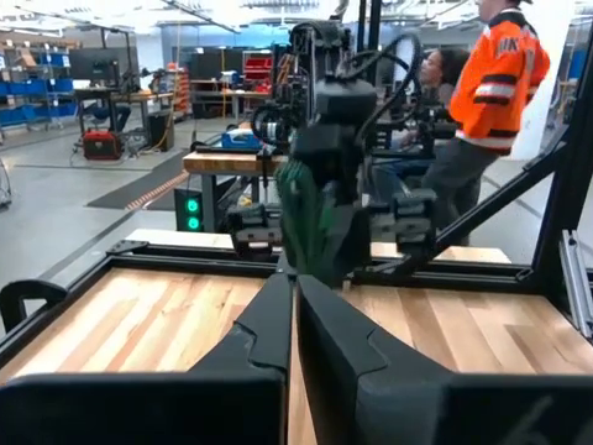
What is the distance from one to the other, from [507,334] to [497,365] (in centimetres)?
7.8

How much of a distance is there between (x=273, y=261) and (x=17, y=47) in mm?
5821

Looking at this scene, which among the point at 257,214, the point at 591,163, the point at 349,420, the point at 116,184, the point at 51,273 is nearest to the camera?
the point at 349,420

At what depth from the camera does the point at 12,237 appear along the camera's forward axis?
2.84m

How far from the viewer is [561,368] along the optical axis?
1.653 ft

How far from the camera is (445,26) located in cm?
462.1

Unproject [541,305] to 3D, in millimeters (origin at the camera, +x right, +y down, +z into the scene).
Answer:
(373, 128, 636)

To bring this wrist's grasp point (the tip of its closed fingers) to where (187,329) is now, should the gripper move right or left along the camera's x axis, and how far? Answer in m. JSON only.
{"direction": "left", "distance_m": 0.155}

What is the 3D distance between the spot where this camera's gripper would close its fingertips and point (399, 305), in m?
0.55

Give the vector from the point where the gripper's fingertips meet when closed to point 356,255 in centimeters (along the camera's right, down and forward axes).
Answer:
(5.3, 1.1, 26.8)

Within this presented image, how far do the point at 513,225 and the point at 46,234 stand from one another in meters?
3.62

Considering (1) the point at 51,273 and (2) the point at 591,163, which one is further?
(1) the point at 51,273

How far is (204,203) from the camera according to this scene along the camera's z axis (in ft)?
6.58

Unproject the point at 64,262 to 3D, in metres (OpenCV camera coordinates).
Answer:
(-1.523, 0.264, 2.503)

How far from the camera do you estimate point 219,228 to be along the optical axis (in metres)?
2.11

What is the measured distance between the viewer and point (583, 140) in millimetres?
578

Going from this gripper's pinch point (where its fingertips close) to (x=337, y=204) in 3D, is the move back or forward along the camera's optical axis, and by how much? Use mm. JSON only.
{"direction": "forward", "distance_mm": 254}

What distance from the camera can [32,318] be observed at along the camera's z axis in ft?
1.73

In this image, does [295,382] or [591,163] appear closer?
[295,382]

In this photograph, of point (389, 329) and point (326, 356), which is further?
point (389, 329)

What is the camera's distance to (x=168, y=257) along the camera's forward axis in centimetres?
72.3

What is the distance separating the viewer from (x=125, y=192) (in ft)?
12.85

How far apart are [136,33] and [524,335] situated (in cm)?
580.9

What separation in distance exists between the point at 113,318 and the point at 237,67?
5167 mm

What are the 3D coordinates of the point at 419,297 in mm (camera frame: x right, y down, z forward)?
(192, 118, 647)

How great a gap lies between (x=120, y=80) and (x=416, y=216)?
5713 mm

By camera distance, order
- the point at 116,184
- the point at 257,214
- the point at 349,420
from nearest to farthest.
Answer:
1. the point at 349,420
2. the point at 257,214
3. the point at 116,184
